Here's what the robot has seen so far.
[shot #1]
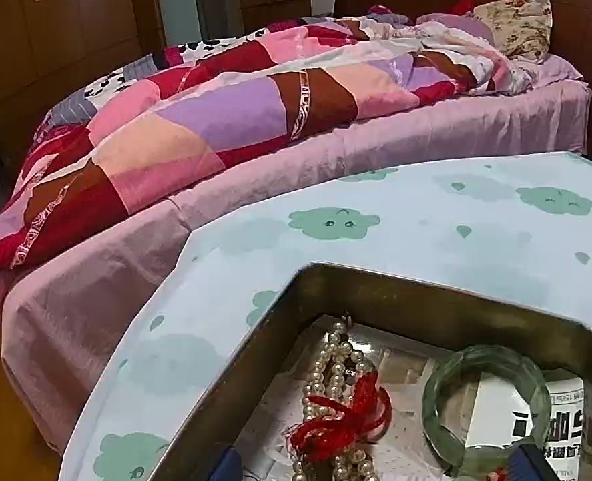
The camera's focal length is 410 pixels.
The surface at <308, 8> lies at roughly 319.0 centimetres from the camera.
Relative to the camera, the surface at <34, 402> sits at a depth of 64.9 centimetres.
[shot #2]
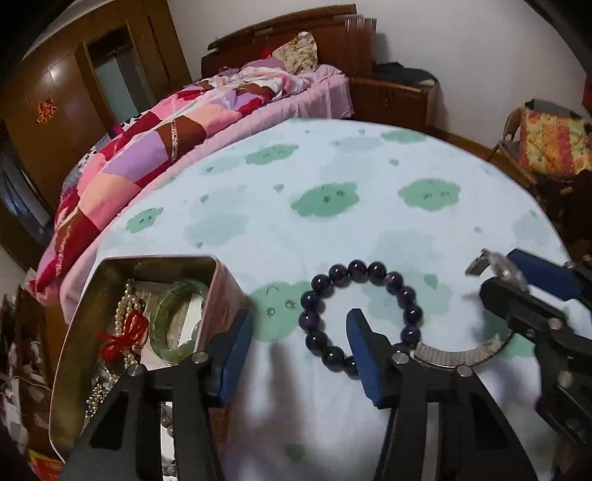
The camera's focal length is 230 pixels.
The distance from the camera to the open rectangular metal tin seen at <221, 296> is 12.7 centimetres.
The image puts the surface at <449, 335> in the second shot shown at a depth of 11.9 centimetres.
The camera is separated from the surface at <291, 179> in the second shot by 23.8 centimetres.
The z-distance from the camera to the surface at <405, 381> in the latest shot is 6.2 centimetres.
